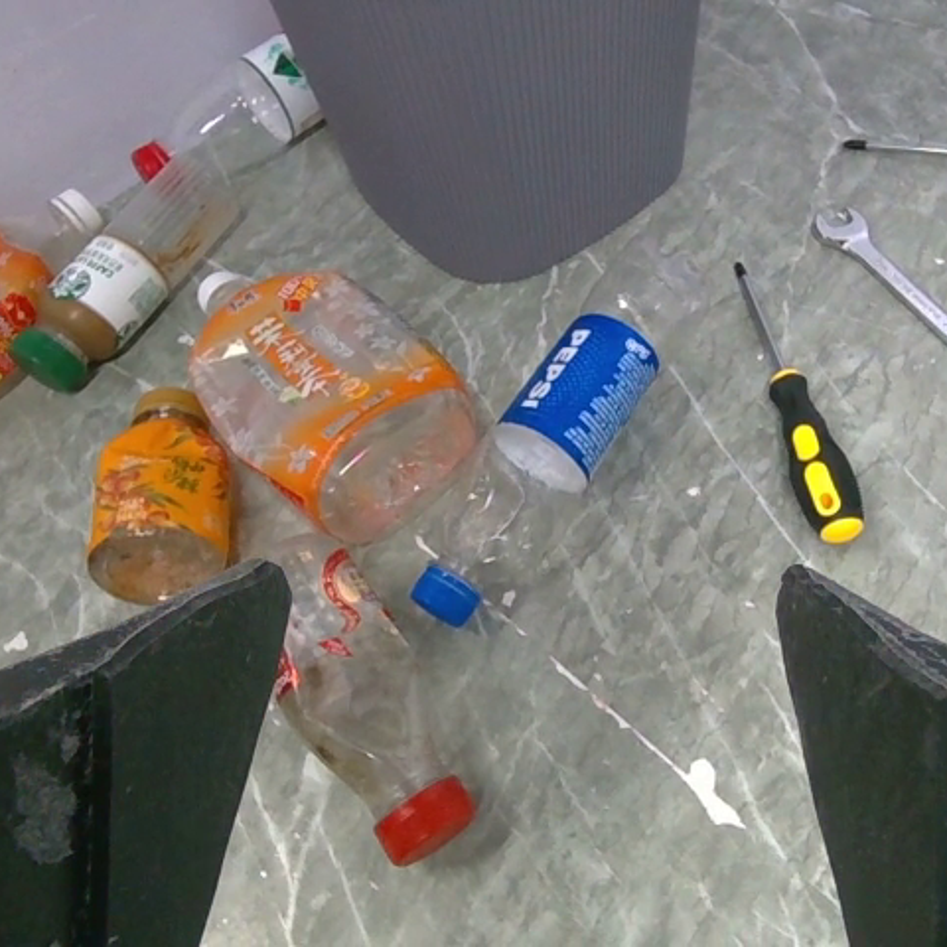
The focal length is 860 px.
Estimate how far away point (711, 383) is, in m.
0.49
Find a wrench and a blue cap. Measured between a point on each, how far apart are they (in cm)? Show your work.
Wrench: at (841, 227), depth ≈ 53.6 cm
Blue cap: at (440, 592), depth ≈ 39.7 cm
Gap in the image plane ≈ 31.4 cm
Depth gap = 53.6 − 39.7 = 13.9 cm
Distance = √(gap in the image plane² + depth gap²) = √(31.4² + 13.9²) = 34.3 cm
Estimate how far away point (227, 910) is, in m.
0.36
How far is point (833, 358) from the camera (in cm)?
48.7
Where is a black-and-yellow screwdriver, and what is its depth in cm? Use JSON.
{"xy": [819, 468], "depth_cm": 41.8}
